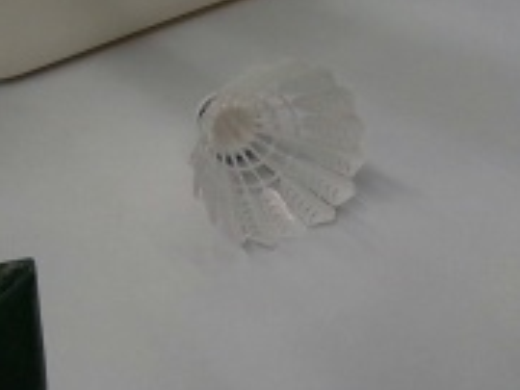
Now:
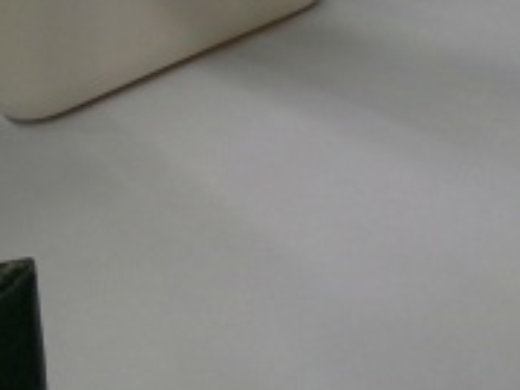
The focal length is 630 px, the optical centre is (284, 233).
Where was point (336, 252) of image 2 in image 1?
[310, 239]
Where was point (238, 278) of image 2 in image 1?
[207, 261]
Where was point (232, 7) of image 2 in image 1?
out of view
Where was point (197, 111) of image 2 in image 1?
[168, 81]
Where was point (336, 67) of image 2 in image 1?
[313, 44]
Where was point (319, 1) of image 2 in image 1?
out of view
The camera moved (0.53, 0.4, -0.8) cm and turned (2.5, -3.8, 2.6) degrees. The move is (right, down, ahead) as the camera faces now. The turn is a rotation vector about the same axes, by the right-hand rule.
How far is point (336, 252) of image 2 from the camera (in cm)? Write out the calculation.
Same point in image 1: (310, 239)
Lens distortion: small
Corrected for the turn = (310, 239) rotated by (-2.5, 3.8, -2.6) degrees = (353, 264)
Parallax in x = 353 - 336 = 17 px
Pixels from centre = 353 - 284 = 69 px
Depth = (focal length × move right - pixels from centre × move ahead) / parallax = (630 × 0.53 - 69 × (-0.8)) / 17 = (333.9 - (-55.2)) / 17 = 389.1 / 17 = 22.9 cm
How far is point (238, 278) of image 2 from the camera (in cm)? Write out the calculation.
Same point in image 1: (207, 261)
Lens distortion: small
Corrected for the turn = (207, 261) rotated by (-2.5, 3.8, -2.6) degrees = (251, 291)
Parallax in x = 251 - 238 = 13 px
Pixels from centre = 251 - 284 = -33 px
Depth = (focal length × move right - pixels from centre × move ahead) / parallax = (630 × 0.53 - (-33) × (-0.8)) / 13 = (333.9 - 26.4) / 13 = 307.5 / 13 = 23.7 cm
